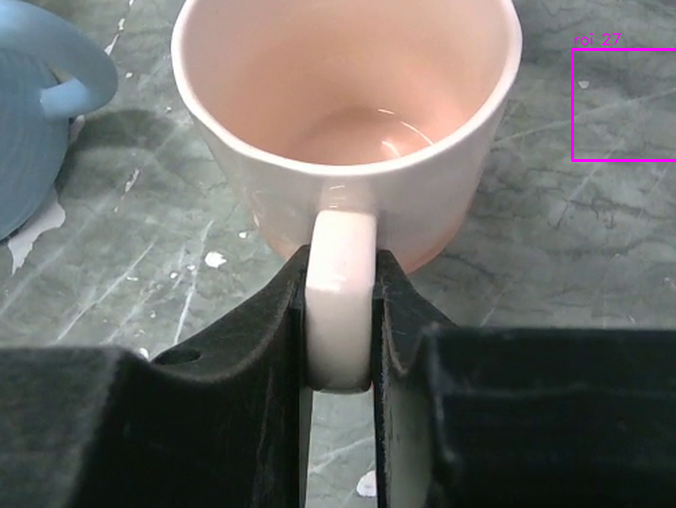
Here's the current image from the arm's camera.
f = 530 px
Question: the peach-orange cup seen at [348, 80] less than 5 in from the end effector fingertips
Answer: yep

